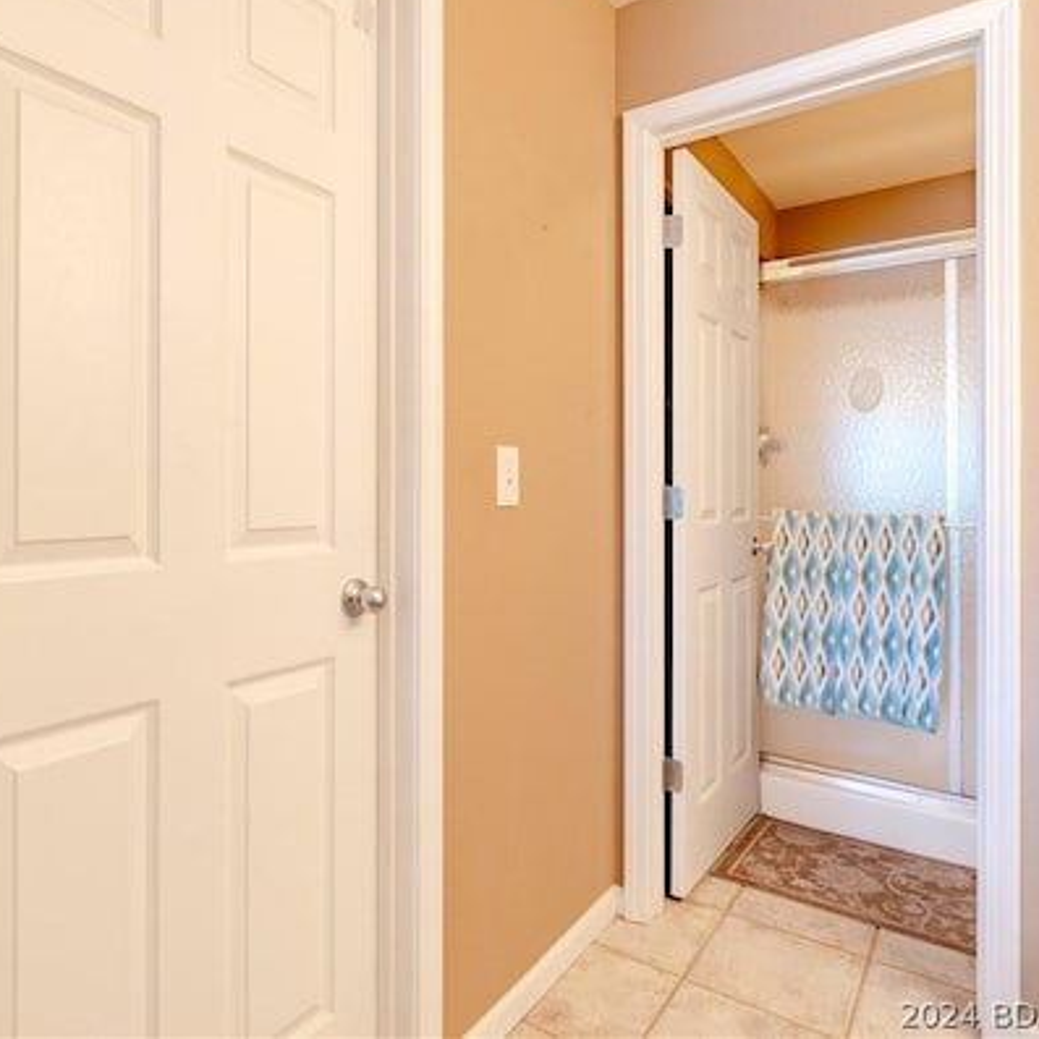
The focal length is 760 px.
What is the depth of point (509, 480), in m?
1.516
